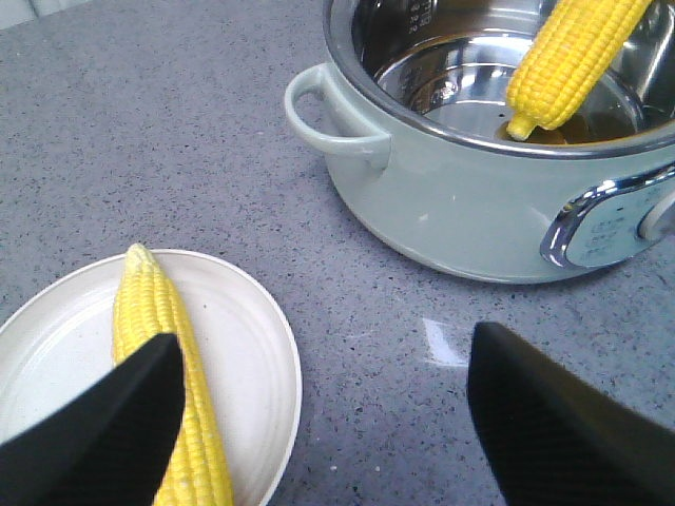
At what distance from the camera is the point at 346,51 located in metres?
0.30

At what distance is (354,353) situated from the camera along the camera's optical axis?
0.33m

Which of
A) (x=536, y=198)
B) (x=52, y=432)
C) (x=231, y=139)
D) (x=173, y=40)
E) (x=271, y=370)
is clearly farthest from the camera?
(x=173, y=40)

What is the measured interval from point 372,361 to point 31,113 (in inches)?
15.30

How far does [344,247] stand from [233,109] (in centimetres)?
18.2

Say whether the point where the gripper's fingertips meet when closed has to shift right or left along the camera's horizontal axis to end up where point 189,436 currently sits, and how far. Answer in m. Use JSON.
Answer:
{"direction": "left", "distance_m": 0.068}

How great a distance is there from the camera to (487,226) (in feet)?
0.93

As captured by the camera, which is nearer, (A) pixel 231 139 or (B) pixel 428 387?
(B) pixel 428 387

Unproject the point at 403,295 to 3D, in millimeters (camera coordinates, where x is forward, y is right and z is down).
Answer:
(355, 53, 43)

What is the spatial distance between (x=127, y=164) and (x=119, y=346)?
19.5 centimetres

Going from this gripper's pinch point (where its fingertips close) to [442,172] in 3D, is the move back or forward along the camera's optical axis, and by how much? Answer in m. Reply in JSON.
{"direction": "forward", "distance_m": 0.147}

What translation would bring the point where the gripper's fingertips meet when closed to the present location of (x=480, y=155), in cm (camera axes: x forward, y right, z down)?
(12.9, 7.4, -6.6)

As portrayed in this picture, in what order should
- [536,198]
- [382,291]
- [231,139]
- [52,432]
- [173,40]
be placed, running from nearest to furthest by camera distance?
[52,432] → [536,198] → [382,291] → [231,139] → [173,40]

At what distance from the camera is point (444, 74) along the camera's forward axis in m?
0.44

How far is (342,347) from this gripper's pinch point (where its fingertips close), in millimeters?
221

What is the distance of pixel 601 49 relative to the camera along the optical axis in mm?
321

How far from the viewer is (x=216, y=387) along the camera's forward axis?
319mm

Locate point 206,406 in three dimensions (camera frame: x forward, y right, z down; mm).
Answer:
(282, -63, 93)

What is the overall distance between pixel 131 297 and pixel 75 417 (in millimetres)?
243

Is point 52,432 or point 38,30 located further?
point 38,30

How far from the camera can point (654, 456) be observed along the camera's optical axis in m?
0.07

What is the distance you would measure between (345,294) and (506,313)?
0.11 meters

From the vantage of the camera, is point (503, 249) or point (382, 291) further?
point (382, 291)

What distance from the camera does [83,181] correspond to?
1.418 ft

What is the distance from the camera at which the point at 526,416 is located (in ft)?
0.31

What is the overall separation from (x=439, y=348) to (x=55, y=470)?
0.949ft

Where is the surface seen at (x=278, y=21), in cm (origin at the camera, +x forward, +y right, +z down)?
(55.1, -4.8, -22.0)
